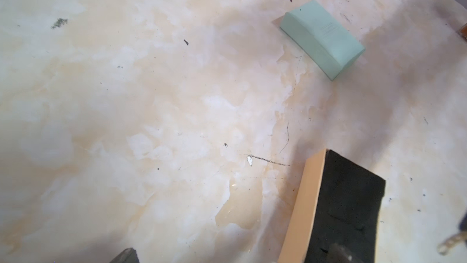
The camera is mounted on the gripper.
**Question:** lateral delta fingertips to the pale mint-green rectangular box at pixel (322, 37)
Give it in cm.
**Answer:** right 9.2 cm

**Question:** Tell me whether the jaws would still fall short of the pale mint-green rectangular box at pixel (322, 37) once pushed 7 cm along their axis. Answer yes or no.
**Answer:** yes

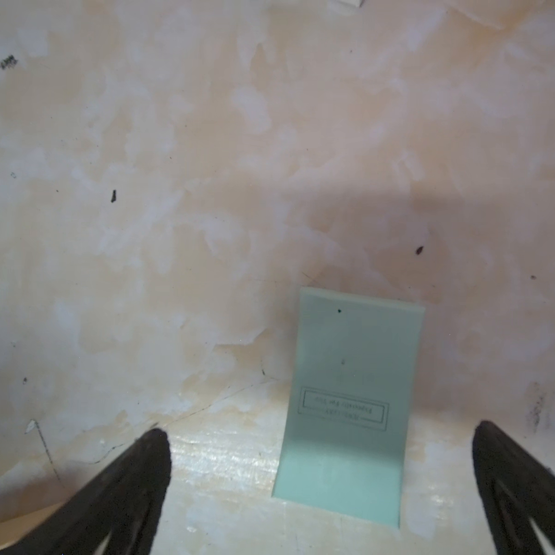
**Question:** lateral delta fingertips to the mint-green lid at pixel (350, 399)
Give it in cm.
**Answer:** right 1.1 cm

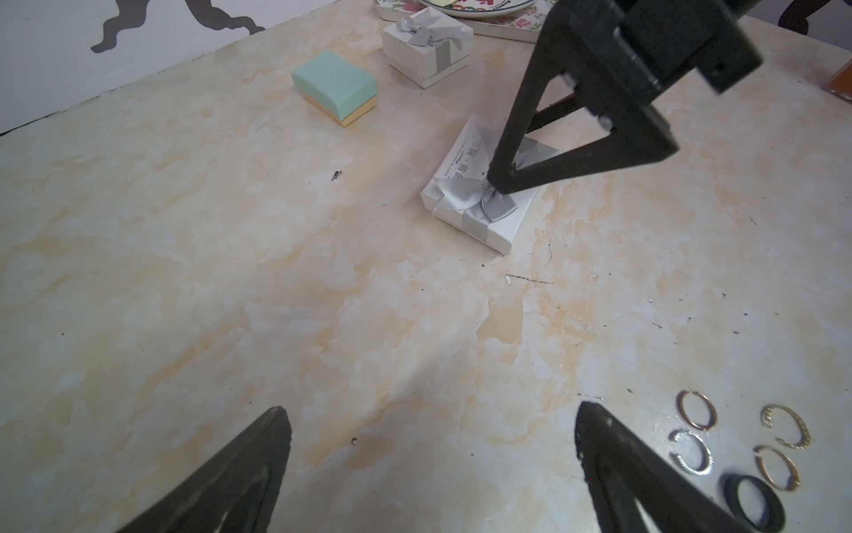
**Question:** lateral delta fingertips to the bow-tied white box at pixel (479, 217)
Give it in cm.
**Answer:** right 3.4 cm

